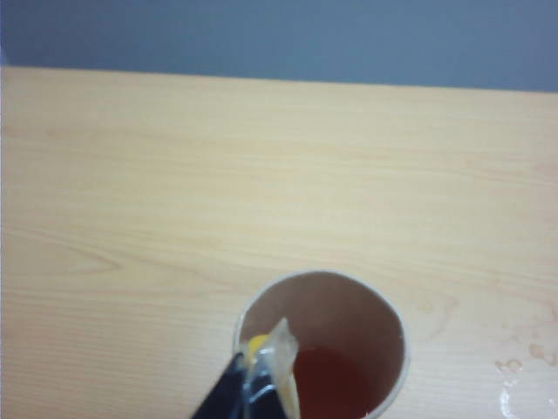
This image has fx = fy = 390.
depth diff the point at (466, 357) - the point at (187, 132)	-0.226 m
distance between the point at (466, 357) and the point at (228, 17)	0.502 m
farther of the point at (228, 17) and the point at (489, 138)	The point at (228, 17)
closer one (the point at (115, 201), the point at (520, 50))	The point at (115, 201)
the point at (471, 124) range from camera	0.485 m
